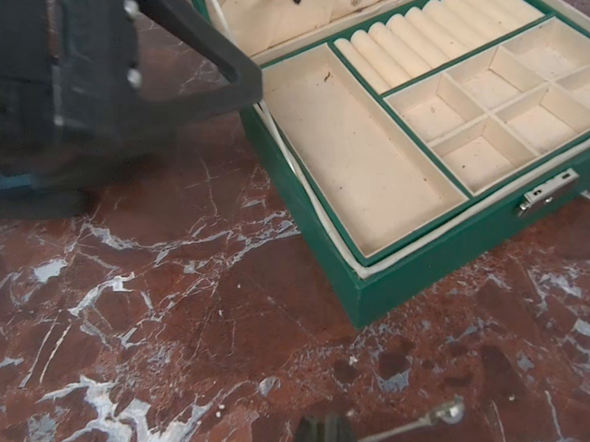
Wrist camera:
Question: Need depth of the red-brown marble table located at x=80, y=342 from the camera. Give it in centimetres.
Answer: 24.6 centimetres

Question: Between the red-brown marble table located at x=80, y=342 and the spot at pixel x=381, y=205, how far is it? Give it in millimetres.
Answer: 196 millimetres

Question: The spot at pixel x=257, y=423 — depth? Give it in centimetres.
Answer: 21.0 centimetres

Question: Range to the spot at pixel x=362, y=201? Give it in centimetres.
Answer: 22.3 centimetres

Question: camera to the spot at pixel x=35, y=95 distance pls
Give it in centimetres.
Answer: 12.9 centimetres

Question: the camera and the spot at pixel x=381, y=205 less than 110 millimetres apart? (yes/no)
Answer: no

